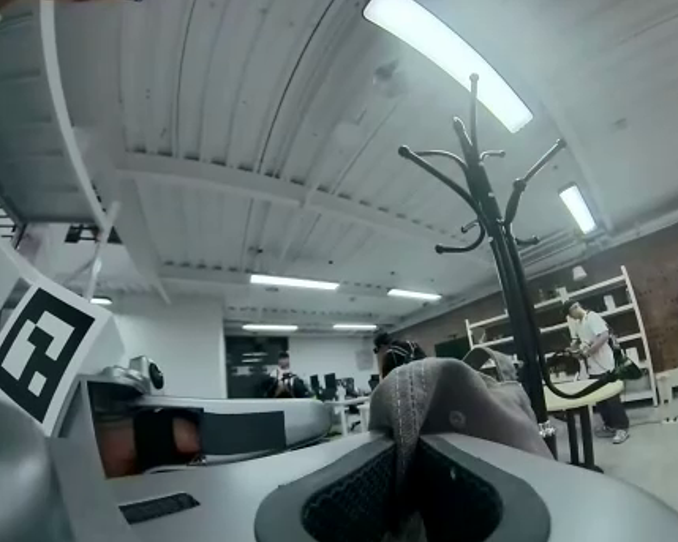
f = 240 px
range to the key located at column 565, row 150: No key visible
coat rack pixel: column 509, row 291
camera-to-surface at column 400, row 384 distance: 0.09 meters
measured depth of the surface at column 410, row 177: 2.20 meters
